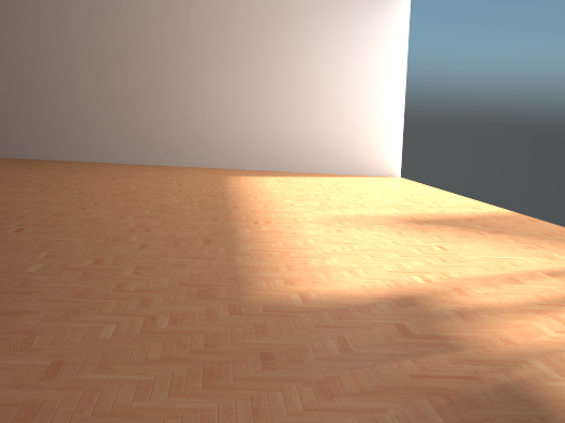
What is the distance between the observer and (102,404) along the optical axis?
2784 mm

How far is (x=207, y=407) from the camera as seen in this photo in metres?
2.80

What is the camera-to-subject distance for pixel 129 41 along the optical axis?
16.6 m

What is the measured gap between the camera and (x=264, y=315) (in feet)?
13.7

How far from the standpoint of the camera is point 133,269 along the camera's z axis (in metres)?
5.24

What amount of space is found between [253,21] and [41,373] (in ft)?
46.5

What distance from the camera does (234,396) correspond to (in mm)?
2920

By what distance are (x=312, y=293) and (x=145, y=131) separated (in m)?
12.4

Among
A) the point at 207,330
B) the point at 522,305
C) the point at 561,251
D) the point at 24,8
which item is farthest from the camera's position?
the point at 24,8

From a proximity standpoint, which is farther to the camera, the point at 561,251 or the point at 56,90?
the point at 56,90

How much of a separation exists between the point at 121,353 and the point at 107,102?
1373 cm

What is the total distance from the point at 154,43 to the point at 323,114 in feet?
10.6

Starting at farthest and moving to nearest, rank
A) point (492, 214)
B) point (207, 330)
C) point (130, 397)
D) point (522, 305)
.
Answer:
point (492, 214) → point (522, 305) → point (207, 330) → point (130, 397)

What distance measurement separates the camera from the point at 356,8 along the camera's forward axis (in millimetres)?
16793

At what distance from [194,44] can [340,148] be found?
3.18 meters

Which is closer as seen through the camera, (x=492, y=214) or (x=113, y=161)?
(x=492, y=214)

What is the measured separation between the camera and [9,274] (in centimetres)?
487

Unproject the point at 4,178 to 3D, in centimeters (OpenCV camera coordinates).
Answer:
(-338, -41, 1167)

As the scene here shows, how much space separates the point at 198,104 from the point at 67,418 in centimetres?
1436

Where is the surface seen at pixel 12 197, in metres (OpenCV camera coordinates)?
(-2.57, -0.14, 9.15)

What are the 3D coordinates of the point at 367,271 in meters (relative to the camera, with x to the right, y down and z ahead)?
(0.50, 0.35, 5.58)

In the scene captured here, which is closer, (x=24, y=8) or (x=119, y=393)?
(x=119, y=393)

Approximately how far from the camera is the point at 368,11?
1682 centimetres
